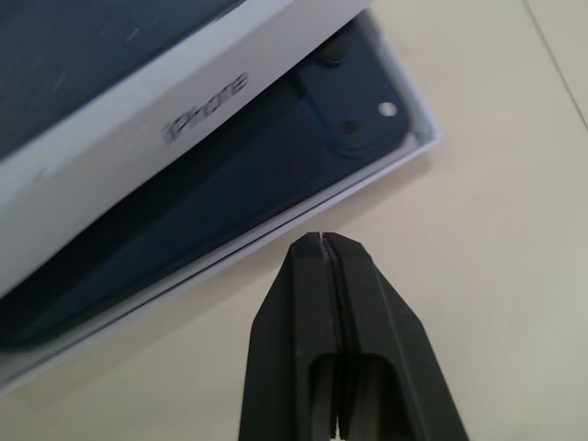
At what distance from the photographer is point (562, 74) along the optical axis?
0.694 ft

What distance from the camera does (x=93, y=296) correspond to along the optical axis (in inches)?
4.63

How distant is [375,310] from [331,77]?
10.9 cm

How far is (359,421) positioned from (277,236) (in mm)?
80

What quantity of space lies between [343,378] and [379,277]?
22 mm

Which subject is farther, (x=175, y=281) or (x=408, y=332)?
(x=175, y=281)

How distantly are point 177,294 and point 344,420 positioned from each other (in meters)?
0.08

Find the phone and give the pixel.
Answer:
(358, 92)

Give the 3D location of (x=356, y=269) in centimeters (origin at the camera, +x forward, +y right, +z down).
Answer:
(7.3, 1.3, 1.0)

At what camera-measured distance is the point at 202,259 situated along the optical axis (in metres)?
0.13

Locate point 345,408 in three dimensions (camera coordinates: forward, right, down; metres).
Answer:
(0.064, 0.010, 0.033)

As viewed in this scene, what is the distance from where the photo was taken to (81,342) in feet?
0.39

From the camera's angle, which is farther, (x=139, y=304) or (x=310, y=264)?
(x=139, y=304)

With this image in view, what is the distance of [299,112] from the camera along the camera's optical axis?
0.14 m

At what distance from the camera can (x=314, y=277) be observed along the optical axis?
71mm

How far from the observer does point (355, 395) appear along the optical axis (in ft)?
0.20

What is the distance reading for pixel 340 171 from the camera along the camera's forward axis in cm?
14.7
